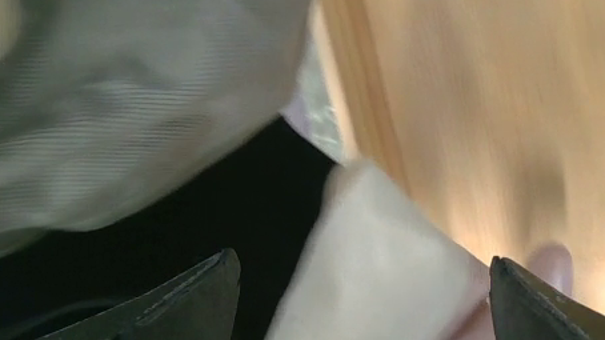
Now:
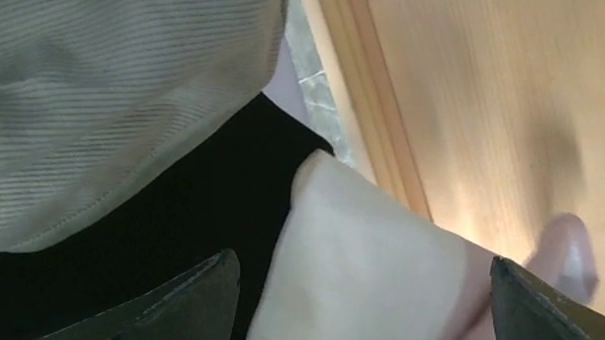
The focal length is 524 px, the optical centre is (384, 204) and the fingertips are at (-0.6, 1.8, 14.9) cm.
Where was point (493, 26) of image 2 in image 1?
[484, 74]
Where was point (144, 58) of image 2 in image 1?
[198, 71]
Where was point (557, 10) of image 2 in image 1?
[539, 62]
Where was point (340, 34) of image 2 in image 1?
[349, 75]
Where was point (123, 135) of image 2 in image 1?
[171, 136]
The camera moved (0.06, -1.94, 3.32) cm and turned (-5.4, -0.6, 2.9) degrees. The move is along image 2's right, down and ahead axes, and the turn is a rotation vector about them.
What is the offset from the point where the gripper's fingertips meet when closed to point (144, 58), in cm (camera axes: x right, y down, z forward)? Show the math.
Same point in image 1: (198, 71)
Lens distortion: small
Corrected for the turn = (198, 71) rotated by (5.4, 0.6, -2.9) degrees = (191, 27)
Disparity in x = 191 - 144 = 47 px
Pixels from centre = 191 - 384 = -193 px
Depth = (focal length * move right - pixels from centre * move ahead) / disparity = (524 * 0.06 - (-193) * 3.32) / 47 = (31.44 - (-640.76)) / 47 = 672.2 / 47 = 14.3 cm
Right of the camera = (x - centre x) * depth / focal length = (144 - 384) * 14.3 / 524 = -6.5 cm
Down from the camera = (y - centre y) * depth / focal length = (58 - 204) * 14.3 / 524 = -4.0 cm
Offset = (right, down, depth) - fingertips = (-6.5, -4.0, 14.3) - (-0.6, 1.8, 14.9) = (-5.9, -5.8, -0.6) cm
Is that point where the fingertips would close? no
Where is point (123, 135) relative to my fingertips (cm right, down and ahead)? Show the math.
Same point in image 1: (171, 136)
Lens distortion: small
Corrected for the turn = (171, 136) rotated by (5.4, 0.6, -2.9) degrees = (170, 96)
Disparity in x = 170 - 123 = 47 px
Pixels from centre = 170 - 384 = -214 px
Depth = (focal length * move right - pixels from centre * move ahead) / disparity = (524 * 0.06 - (-214) * 3.32) / 47 = (31.44 - (-710.48)) / 47 = 741.92 / 47 = 15.8 cm
Right of the camera = (x - centre x) * depth / focal length = (123 - 384) * 15.8 / 524 = -7.9 cm
Down from the camera = (y - centre y) * depth / focal length = (135 - 204) * 15.8 / 524 = -2.1 cm
Offset = (right, down, depth) - fingertips = (-7.9, -2.1, 15.8) - (-0.6, 1.8, 14.9) = (-7.3, -3.9, 0.9) cm
Is that point where the fingertips would close? no
